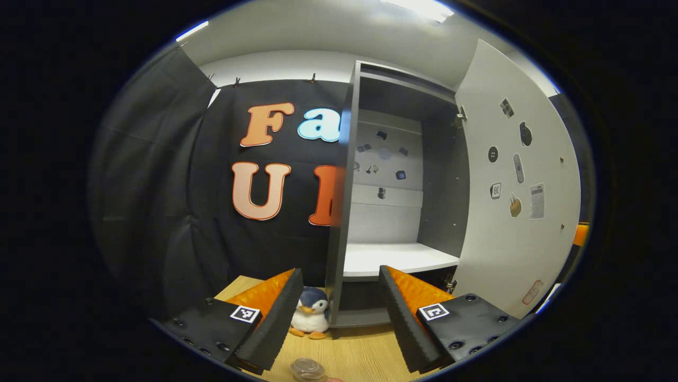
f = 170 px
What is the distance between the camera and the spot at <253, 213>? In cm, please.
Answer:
About 71.9 centimeters
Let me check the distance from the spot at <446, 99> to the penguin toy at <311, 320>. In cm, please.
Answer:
About 89.4 centimeters
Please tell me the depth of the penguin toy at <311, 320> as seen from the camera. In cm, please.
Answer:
About 35.7 centimeters
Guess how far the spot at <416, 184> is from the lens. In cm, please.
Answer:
About 64.3 centimeters
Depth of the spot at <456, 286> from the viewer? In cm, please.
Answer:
About 31.0 centimeters
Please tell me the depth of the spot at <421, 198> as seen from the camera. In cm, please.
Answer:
About 63.5 centimeters
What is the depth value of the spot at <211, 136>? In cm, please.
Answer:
About 70.6 centimeters
